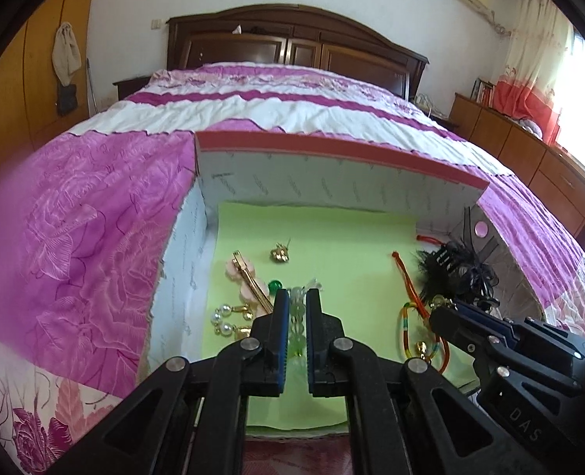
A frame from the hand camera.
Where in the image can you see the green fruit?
This photo doesn't show any green fruit.

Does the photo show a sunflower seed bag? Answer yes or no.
no

